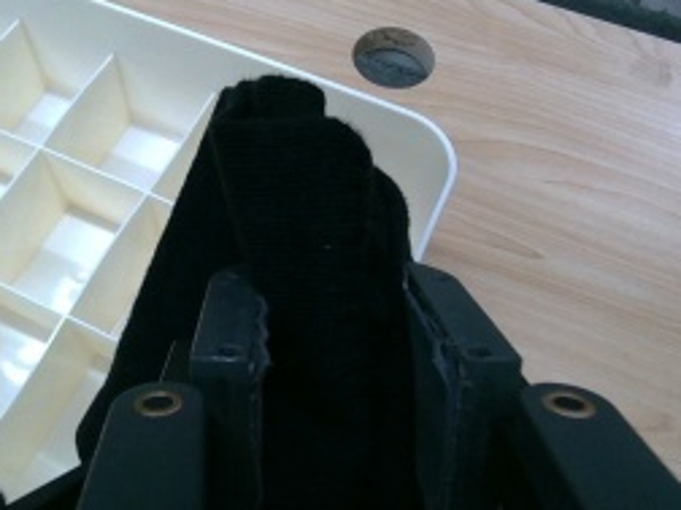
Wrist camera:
(1) Measured from the camera, is the point at (582,214) farther than the folded black cloth @ (304,284)? Return a boolean.
Solution: True
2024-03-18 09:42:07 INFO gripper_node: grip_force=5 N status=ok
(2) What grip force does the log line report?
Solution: The log line reports a grip force of 5 N.
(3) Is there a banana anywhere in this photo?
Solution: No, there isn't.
(4) Checking: how far is the point at (336,395) from my camera right now?
Solution: About 8.9 centimeters.
(5) Next, the distance between the folded black cloth @ (304,284) and the point at (339,236).
Solution: The distance is about 0.9 centimeters.
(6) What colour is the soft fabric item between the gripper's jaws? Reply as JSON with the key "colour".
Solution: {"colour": "black"}
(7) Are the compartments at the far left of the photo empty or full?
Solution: Empty
